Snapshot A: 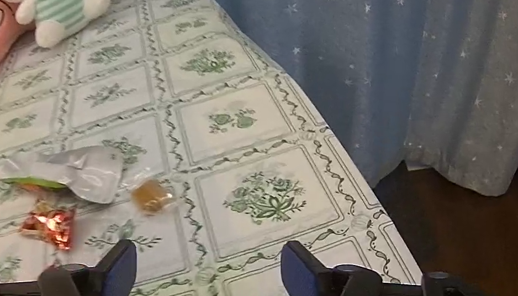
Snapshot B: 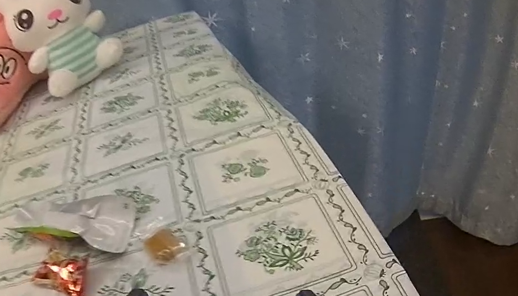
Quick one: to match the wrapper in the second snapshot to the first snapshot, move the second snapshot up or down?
up
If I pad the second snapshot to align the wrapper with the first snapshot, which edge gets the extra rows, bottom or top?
bottom
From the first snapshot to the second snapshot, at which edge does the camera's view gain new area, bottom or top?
top
